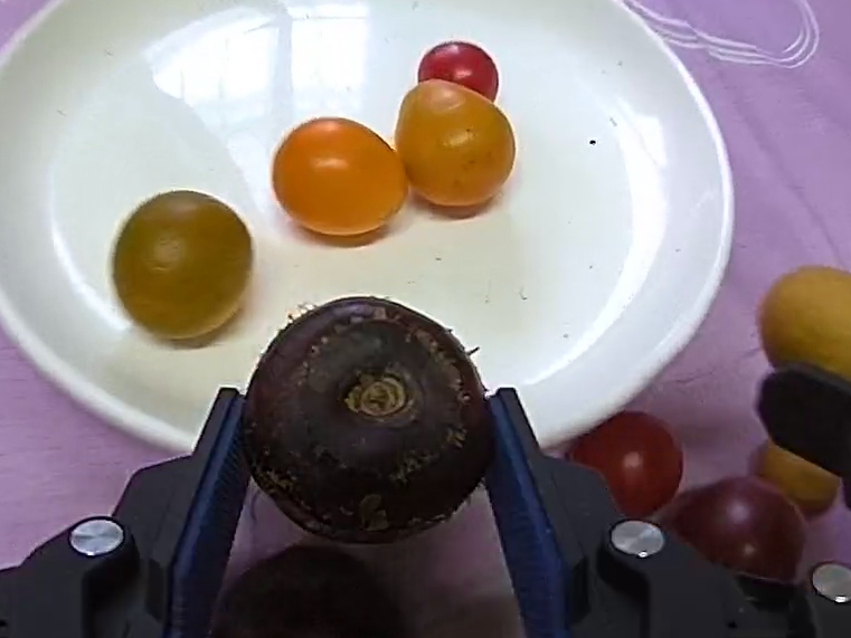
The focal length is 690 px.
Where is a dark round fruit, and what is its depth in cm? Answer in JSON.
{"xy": [365, 439], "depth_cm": 10.5}
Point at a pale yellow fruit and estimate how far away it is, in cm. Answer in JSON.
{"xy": [824, 317], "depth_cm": 10.0}
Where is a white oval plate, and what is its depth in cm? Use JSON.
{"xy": [166, 76], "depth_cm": 25.4}
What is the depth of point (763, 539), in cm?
13.5
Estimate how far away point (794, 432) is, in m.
0.10
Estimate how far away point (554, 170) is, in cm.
23.7
